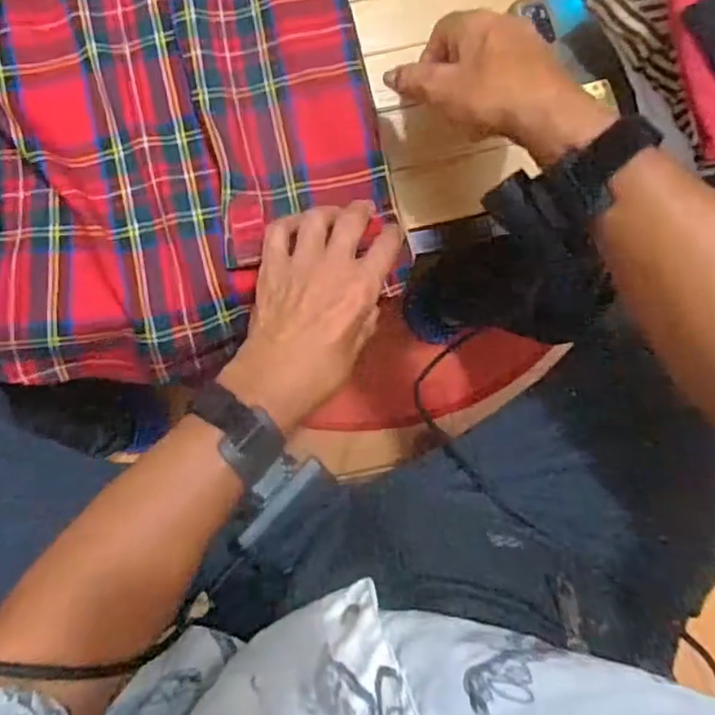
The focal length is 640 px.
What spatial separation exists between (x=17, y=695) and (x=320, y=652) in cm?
14.1

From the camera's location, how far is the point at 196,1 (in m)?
0.46

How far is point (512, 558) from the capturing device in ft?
1.46

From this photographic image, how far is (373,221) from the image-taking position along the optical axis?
50.0cm

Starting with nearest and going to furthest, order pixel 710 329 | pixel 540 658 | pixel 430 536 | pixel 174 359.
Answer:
1. pixel 540 658
2. pixel 710 329
3. pixel 430 536
4. pixel 174 359

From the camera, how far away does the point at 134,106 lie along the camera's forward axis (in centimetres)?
46.8

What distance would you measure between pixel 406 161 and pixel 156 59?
8.80 inches

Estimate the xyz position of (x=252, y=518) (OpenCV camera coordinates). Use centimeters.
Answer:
(-6.8, 9.4, 42.5)

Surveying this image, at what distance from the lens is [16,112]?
0.45 m

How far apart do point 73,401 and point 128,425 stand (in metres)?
0.05

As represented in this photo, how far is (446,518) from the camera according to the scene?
471 millimetres

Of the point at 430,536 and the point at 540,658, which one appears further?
the point at 430,536

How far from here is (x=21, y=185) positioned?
0.46m

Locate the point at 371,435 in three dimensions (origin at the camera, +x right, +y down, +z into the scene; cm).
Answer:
(1.2, 9.2, 90.4)

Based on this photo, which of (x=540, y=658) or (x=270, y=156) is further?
(x=270, y=156)

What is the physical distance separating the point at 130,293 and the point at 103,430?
0.12 meters

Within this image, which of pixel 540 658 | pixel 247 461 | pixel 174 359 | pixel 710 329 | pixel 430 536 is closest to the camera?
pixel 540 658

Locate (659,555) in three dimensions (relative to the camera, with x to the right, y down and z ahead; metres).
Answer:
(0.192, 0.119, 0.487)

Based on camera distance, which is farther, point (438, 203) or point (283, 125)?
point (438, 203)

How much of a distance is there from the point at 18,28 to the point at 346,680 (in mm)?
498

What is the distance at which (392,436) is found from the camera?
92.7cm

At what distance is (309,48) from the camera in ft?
1.55

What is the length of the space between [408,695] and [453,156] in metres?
0.38
